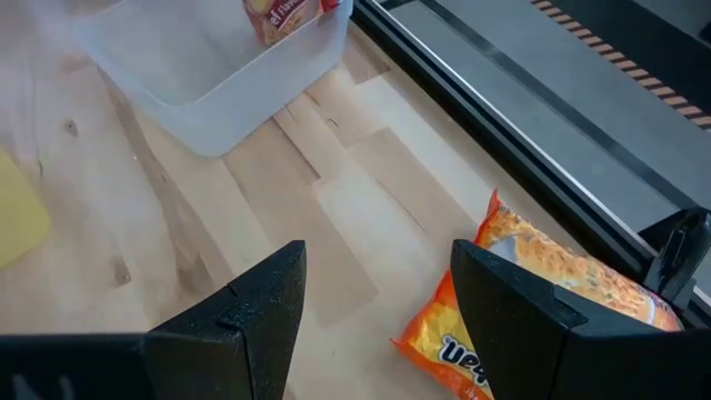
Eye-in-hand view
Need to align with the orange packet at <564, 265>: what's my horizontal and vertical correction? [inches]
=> 4.3 in right, 2.0 in down
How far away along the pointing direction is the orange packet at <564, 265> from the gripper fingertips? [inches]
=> 3.3 in
